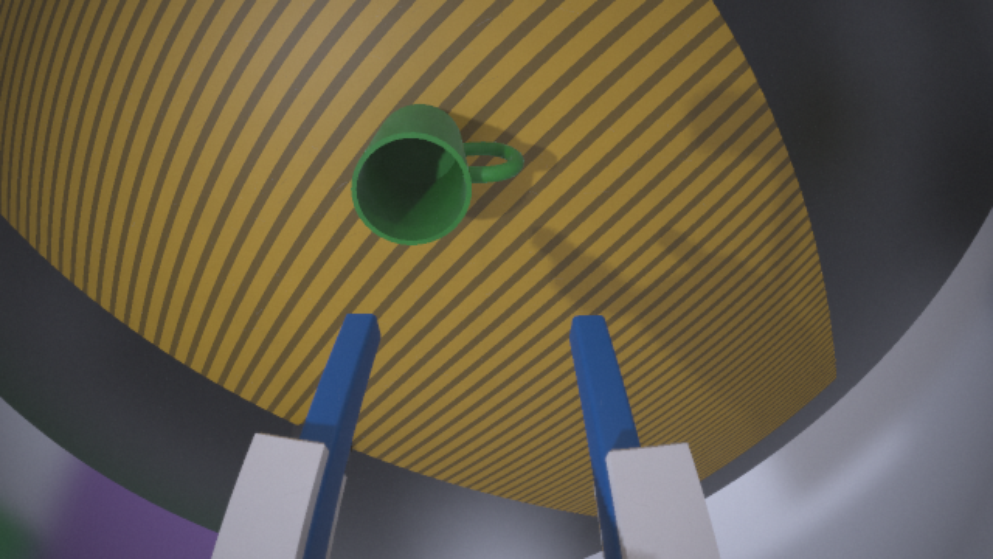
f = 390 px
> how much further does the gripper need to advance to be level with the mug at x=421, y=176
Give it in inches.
Around 7.2 in
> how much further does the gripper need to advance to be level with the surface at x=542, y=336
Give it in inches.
Around 7.7 in
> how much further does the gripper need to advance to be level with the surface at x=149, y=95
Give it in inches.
Around 6.3 in
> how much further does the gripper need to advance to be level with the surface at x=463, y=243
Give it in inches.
Around 7.5 in
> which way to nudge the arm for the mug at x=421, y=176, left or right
Left
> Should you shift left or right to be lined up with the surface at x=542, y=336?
Right
